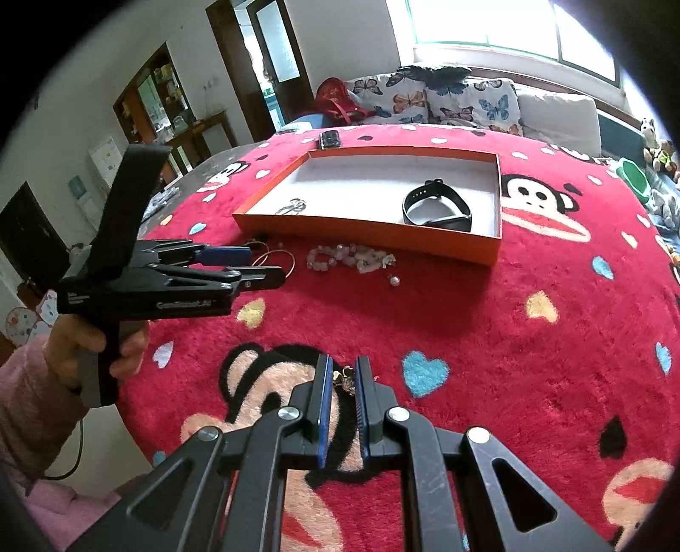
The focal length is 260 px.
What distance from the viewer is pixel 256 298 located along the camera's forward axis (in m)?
0.227

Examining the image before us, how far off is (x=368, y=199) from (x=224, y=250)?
0.556ft

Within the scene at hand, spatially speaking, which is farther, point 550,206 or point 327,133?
point 327,133

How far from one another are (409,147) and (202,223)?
33.6 centimetres

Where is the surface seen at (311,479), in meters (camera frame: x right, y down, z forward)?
(-0.017, 0.107, 0.123)

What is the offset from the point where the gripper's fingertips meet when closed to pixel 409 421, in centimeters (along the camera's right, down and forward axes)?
(2.0, 0.3, -5.7)

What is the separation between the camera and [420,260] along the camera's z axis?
0.213m

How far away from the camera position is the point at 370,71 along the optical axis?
138.4 centimetres

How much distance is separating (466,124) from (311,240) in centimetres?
149.8

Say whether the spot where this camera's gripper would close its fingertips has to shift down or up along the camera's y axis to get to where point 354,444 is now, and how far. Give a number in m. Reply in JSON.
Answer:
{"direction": "down", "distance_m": 0.050}

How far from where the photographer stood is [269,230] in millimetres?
287

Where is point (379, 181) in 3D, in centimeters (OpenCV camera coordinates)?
(5.0, -14.6, 31.5)

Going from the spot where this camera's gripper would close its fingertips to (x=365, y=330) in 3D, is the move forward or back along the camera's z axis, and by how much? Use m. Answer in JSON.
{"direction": "forward", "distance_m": 0.052}

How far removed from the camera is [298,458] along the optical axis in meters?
0.064

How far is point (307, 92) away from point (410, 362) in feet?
7.789

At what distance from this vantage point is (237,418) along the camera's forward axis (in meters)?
0.157

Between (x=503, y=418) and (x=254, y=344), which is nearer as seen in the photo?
(x=503, y=418)

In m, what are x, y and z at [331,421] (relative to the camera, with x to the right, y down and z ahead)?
(-0.006, 0.077, 0.145)

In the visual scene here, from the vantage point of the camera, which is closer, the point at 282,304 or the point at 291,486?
the point at 291,486

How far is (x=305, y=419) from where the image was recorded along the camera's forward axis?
0.076 meters

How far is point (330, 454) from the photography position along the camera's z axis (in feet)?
0.430

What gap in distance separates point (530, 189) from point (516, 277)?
0.564 feet

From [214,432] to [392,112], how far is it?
5.968 ft

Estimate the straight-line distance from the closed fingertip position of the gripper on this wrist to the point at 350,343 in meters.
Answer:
0.049

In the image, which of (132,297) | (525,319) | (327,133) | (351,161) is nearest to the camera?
(132,297)

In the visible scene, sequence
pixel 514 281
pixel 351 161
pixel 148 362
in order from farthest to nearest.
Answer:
1. pixel 351 161
2. pixel 148 362
3. pixel 514 281

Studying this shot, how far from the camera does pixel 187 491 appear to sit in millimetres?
41
